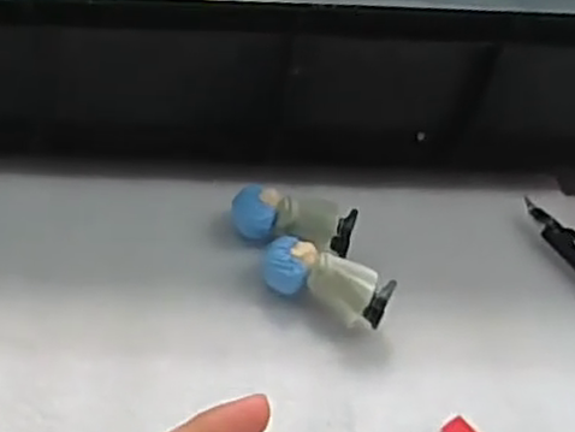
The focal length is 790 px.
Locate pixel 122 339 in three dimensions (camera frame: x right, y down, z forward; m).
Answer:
(-0.080, 0.060, 0.382)

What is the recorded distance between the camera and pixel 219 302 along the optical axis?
406 millimetres

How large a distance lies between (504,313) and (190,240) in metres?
0.160

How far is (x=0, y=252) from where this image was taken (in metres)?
0.397

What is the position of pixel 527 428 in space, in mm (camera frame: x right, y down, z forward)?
(101, 92, 392)

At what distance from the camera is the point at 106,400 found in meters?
0.362

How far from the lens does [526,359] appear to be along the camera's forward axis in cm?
41.7

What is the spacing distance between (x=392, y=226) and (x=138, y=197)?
139 mm

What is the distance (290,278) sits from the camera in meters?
0.402

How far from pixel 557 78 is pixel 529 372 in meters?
0.157

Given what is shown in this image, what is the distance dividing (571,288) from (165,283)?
0.205m

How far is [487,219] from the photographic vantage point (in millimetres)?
470

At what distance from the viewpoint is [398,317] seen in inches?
16.63

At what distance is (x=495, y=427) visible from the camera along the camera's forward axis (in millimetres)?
389

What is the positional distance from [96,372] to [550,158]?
0.954ft

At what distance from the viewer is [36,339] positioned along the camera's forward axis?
1.221ft

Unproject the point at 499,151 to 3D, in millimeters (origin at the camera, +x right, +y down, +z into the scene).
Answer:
(118, -39, 489)

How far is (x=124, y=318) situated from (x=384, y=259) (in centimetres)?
14.1
